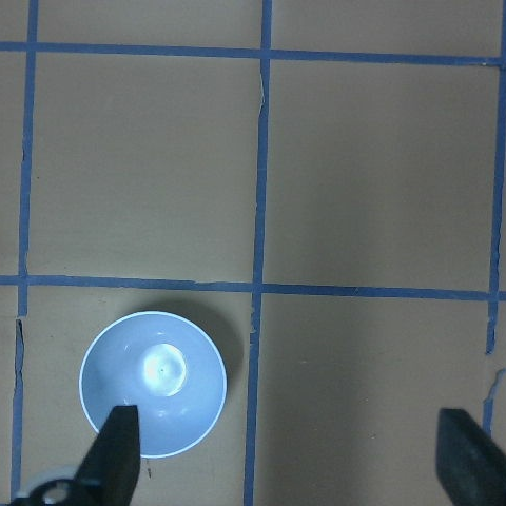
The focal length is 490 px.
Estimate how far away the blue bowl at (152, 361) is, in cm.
45.7
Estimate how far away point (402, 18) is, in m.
0.497
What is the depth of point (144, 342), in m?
0.492
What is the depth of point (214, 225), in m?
0.505
